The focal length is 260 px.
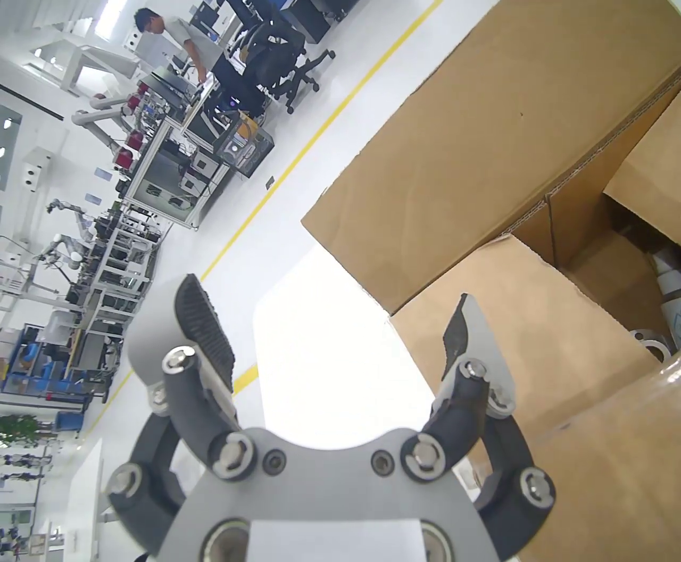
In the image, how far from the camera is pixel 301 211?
183.0 cm

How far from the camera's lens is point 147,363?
0.269ft

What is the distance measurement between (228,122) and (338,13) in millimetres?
1666

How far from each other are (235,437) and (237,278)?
88.44 inches

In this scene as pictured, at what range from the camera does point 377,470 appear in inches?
2.36

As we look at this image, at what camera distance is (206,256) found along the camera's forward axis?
2814 millimetres

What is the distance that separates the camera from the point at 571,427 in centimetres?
13.0

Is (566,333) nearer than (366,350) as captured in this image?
Yes

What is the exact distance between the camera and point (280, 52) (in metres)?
2.289

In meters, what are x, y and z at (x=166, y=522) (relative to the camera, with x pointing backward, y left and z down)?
(-0.057, 0.040, 0.058)

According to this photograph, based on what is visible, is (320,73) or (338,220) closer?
(338,220)

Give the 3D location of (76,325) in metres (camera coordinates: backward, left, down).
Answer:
(-3.993, 4.257, 0.702)

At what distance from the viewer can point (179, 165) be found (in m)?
3.121

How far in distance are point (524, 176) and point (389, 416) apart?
33.7 cm

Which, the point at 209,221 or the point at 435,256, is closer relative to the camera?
the point at 435,256

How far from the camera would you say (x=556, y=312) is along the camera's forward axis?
15.2 cm

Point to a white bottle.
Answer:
(669, 277)

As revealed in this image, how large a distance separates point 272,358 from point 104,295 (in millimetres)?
4943
